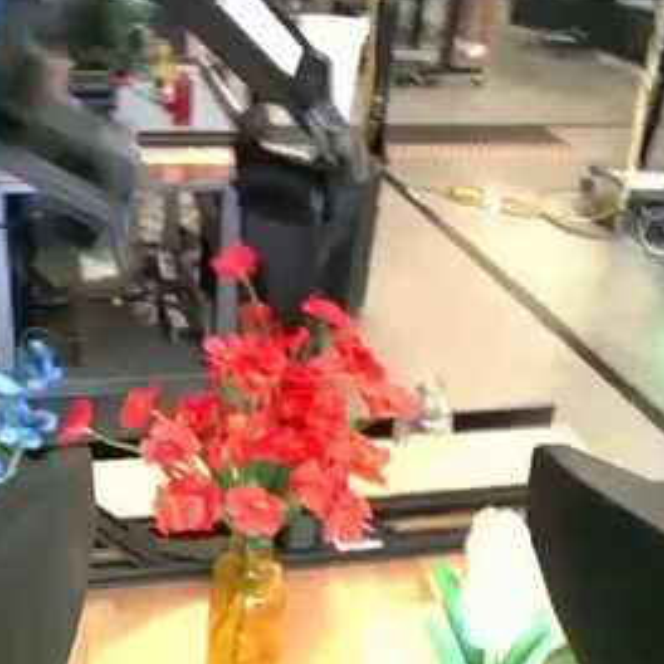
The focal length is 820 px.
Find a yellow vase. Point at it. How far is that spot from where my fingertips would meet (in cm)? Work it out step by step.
Where the fingertips would meet: pixel (304, 489), depth ≈ 10.9 cm
Yellow vase: pixel (242, 604), depth ≈ 65.3 cm
Forward = object depth - fingertip depth = 65.3 - 10.9 = 54.4 cm
Right of the fingertips ≈ 0.3 cm
Down from the fingertips ≈ 18.5 cm
Straight-line distance = √(forward² + right² + down²) = √(54.4² + 0.3² + 18.5²) = 57.5 cm
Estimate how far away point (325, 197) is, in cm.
56.5
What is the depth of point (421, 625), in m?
0.75
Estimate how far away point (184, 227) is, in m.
2.98
